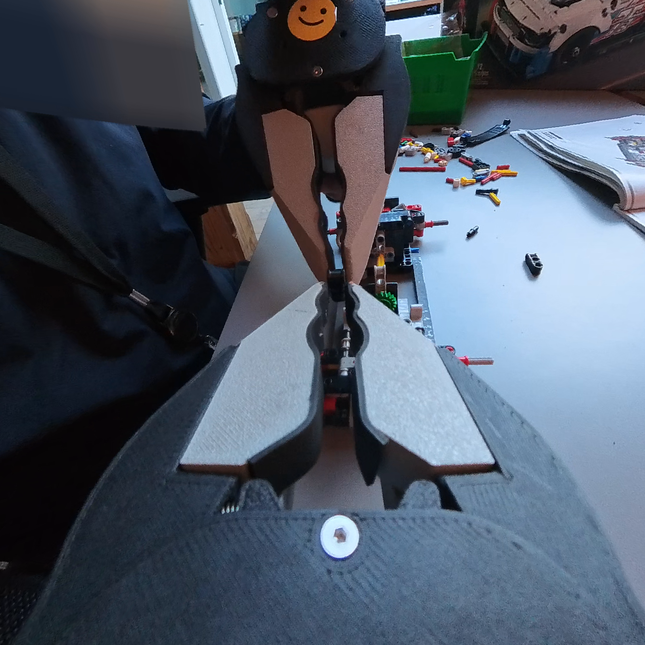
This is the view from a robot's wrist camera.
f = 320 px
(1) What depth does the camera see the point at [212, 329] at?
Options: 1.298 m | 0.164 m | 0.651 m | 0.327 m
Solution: 0.327 m
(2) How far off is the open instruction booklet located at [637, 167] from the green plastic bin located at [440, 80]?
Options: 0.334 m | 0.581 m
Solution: 0.334 m
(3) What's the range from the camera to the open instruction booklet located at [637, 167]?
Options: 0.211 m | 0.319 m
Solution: 0.319 m
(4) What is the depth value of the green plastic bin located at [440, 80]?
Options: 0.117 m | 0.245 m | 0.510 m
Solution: 0.510 m
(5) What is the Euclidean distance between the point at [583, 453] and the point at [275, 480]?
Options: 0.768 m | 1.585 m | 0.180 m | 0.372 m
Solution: 0.180 m
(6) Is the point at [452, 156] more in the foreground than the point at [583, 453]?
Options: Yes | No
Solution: No
